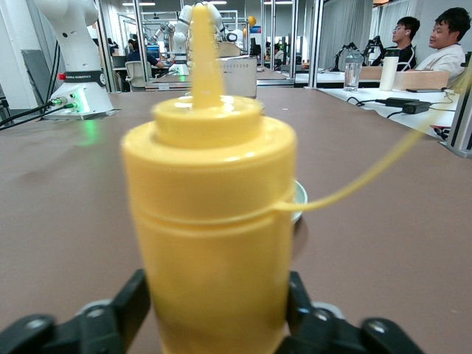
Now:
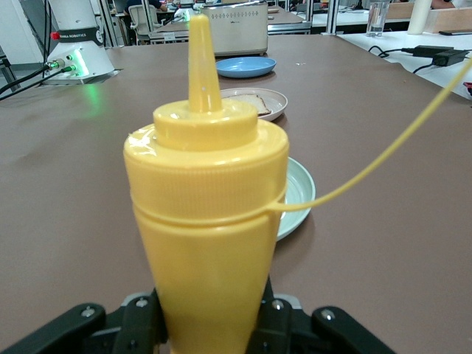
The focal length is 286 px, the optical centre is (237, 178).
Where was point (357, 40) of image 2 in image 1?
[336, 93]
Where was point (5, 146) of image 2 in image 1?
[6, 166]
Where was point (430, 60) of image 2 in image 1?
[400, 109]
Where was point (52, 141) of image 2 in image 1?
[54, 163]
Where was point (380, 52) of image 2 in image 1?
[357, 102]
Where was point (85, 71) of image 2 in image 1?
[86, 108]
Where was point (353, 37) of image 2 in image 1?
[332, 91]
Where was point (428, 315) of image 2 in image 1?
[414, 293]
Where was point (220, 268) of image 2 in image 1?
moved
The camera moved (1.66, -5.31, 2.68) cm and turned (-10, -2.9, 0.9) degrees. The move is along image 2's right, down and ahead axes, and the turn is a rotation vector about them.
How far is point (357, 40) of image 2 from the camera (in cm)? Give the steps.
Match in image 1: (336, 93)
Lens distortion: small
With the camera's turn undone = (336, 93) rotated by (10, 2.9, -0.9) degrees = (359, 31)
Parallax in y = 31 − 40 = -9 px, too small to triangulate
Depth ≈ 127.7 cm
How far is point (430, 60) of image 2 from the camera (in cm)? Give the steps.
Match in image 1: (400, 109)
Lens distortion: small
With the camera's turn undone = (400, 109) rotated by (10, 2.9, -0.9) degrees = (429, 47)
Parallax in y = 47 − 60 = -13 px
Pixels from centre = 47 − 178 = -131 px
Depth = (focal length × move down − pixels from centre × move ahead) / parallax = (286 × (-5.31) − (-131) × 2.68) / (-13) = (-1518.66 − (-351.08)) / (-13) = -1167.58 / (-13) = 89.8 cm
